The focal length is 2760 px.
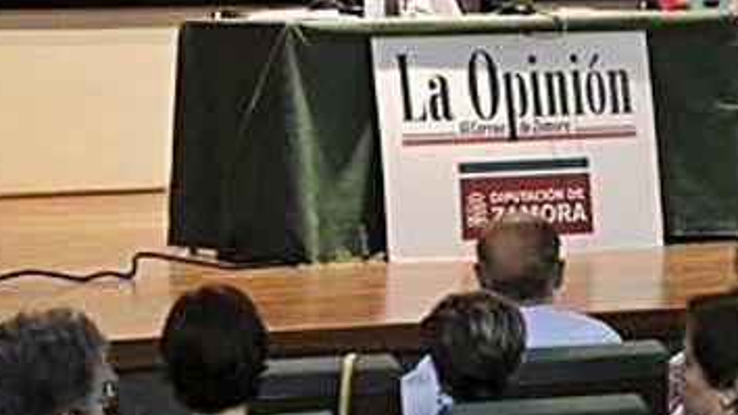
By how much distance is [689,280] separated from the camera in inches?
283

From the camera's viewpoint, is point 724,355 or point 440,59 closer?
point 724,355

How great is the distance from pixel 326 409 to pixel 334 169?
2.86 meters

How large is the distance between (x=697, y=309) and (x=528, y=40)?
3851mm

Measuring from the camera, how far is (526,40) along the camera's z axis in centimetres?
780

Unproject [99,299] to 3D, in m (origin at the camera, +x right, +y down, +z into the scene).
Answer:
(-0.69, 0.23, 7.05)

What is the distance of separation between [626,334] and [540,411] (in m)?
2.48

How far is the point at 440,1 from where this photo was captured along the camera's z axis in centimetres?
837

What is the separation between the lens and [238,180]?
7.81 m

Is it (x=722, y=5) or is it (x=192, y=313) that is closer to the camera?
(x=192, y=313)

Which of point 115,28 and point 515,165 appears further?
point 115,28

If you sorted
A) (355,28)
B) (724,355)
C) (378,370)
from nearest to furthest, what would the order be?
1. (724,355)
2. (378,370)
3. (355,28)

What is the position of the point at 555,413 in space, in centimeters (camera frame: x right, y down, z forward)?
(28, 31, 418)

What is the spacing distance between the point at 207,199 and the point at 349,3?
2.51 ft

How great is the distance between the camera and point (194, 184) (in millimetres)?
8104

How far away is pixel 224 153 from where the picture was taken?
7929 mm

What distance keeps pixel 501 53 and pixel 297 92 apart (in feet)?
2.07

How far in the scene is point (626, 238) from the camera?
793 cm

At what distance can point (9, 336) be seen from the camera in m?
3.74

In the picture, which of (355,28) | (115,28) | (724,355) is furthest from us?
(115,28)

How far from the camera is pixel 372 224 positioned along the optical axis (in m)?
7.67

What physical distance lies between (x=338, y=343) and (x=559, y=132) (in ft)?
5.51

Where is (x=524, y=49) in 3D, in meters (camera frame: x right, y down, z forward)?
(0.44, -0.45, 7.81)
